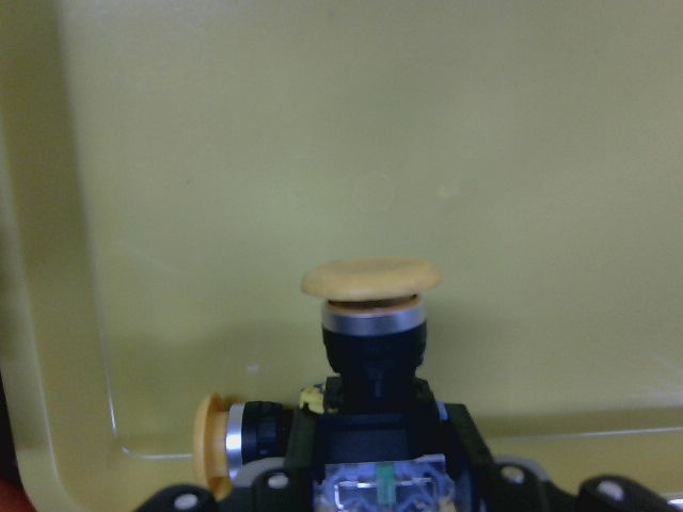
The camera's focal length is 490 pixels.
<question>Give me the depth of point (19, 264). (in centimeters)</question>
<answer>16.9</answer>
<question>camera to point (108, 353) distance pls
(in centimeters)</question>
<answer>20.3</answer>
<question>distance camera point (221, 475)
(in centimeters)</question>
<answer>17.9</answer>
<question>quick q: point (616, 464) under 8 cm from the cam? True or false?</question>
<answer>False</answer>
